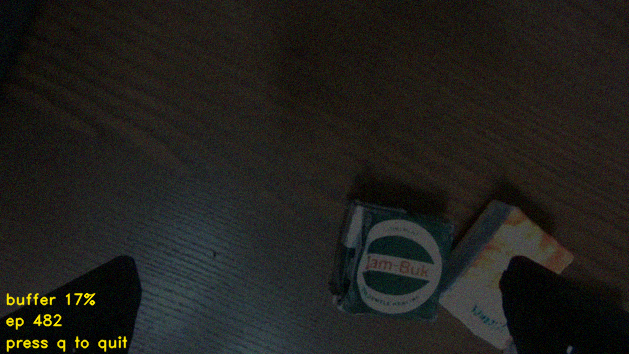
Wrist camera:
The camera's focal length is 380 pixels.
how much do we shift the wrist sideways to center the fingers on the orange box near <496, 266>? 10.6 centimeters right.
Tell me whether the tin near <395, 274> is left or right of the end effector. Right.
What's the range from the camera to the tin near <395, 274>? 21.4 centimeters.
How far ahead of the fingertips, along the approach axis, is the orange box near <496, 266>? 9.6 centimeters.
